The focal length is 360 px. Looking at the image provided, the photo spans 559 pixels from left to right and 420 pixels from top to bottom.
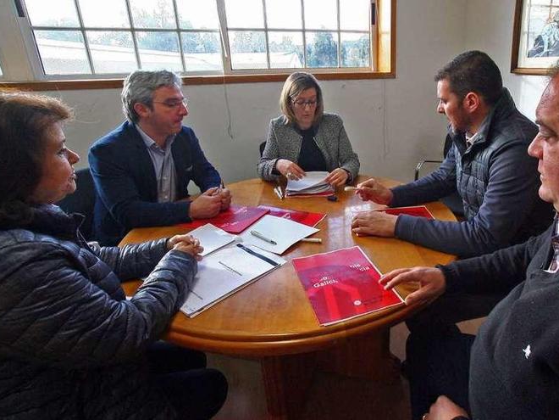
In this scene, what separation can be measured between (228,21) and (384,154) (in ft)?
5.06

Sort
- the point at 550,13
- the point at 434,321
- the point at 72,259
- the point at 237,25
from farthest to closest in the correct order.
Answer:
the point at 237,25, the point at 550,13, the point at 434,321, the point at 72,259

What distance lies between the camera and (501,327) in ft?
2.13

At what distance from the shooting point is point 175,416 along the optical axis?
2.75ft

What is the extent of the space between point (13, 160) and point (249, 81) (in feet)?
6.30

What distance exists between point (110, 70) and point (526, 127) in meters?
2.32

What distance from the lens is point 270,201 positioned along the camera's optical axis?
1571mm

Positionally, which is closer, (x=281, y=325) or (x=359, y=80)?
(x=281, y=325)

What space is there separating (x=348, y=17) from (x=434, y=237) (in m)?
2.18

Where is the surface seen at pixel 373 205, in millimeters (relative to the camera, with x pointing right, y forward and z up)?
(396, 1446, 18)

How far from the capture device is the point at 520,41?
2.18 m

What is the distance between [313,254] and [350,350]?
23.4 inches

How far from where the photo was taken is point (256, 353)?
75 centimetres

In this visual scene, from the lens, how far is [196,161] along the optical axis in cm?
188

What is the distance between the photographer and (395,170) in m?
3.00

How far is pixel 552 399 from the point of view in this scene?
20.3 inches

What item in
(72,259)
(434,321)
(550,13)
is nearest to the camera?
(72,259)

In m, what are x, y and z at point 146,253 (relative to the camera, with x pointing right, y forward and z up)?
(-0.38, 1.08, -0.13)

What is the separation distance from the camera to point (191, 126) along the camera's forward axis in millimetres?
2426

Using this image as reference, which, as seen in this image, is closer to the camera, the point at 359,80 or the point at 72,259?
the point at 72,259

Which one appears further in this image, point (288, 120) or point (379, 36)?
point (379, 36)

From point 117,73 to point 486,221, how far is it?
7.49ft

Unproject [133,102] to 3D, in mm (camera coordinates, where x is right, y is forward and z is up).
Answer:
(-616, 1580, 459)
